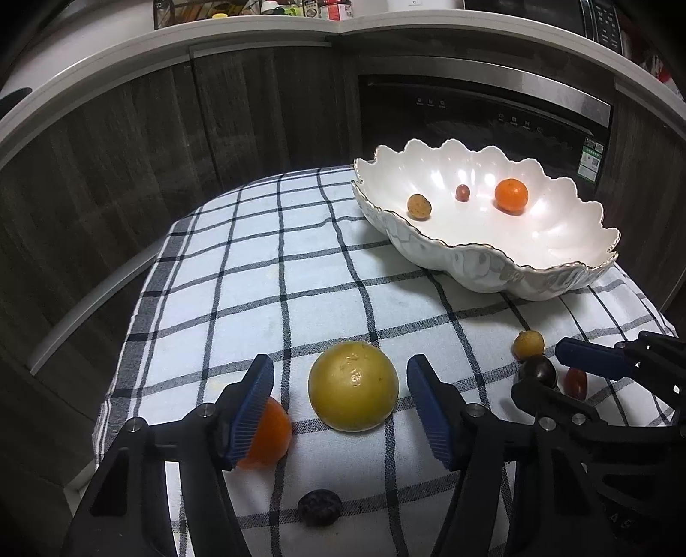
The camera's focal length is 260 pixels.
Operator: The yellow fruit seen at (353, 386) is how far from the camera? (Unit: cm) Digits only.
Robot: 11.4
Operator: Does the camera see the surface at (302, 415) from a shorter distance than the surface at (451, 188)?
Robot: Yes
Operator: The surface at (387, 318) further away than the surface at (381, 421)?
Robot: Yes
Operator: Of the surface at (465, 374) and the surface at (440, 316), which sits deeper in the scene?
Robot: surface at (440, 316)
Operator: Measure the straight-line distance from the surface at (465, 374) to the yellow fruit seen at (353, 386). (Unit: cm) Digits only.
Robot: 8.4
